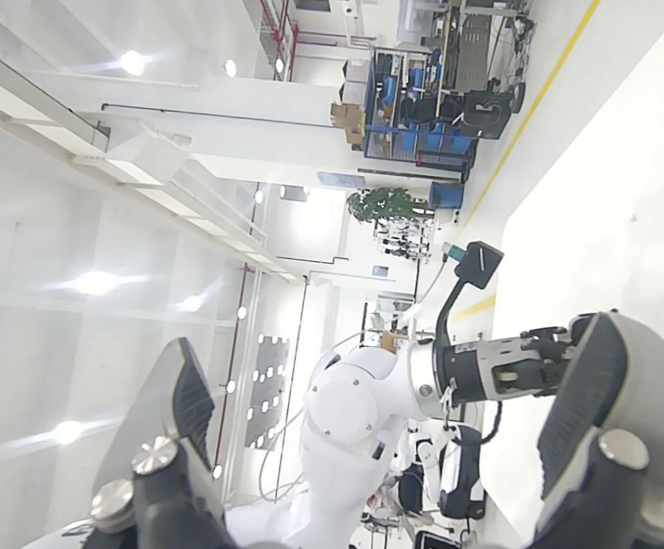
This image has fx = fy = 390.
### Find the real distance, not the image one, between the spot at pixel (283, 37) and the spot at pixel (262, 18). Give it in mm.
357 mm

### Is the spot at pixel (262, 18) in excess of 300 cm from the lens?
yes

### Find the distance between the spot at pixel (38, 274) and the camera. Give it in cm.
433.8 cm

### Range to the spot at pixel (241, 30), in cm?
601.4 cm

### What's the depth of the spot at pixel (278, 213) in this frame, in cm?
718.3 cm

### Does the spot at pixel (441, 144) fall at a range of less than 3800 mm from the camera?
no

